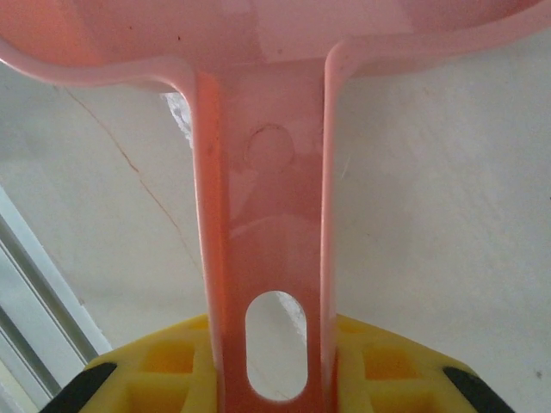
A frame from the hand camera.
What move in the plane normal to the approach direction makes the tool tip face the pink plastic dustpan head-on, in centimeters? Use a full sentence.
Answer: Aligning the claw with the pink plastic dustpan in the tool frame takes 2.2 cm to the left and 6.9 cm up.
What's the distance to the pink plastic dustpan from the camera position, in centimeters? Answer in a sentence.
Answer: The distance from the camera to the pink plastic dustpan comes out to 9.9 cm.
